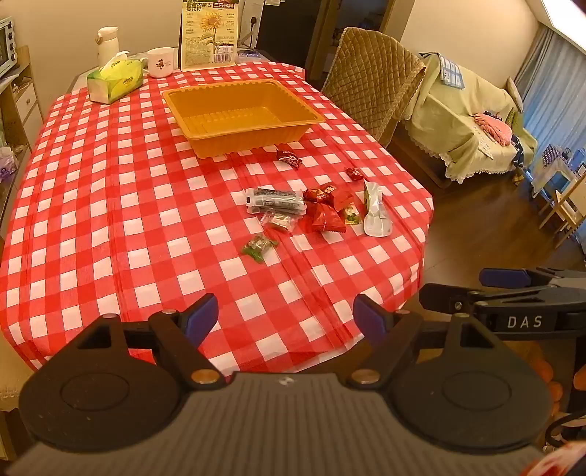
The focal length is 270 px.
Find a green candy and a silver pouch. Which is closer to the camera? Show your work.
Green candy: pixel (258, 247), depth ≈ 35.0 cm
Silver pouch: pixel (377, 216), depth ≈ 42.3 cm
Compare the depths: 35.0 < 42.3
Closer to the camera: green candy
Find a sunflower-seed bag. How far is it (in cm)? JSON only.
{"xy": [210, 35], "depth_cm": 68.9}
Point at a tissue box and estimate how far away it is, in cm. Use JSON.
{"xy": [113, 80], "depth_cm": 50.7}
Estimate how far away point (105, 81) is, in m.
0.491
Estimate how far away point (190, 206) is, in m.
0.389
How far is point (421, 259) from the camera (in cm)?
42.5
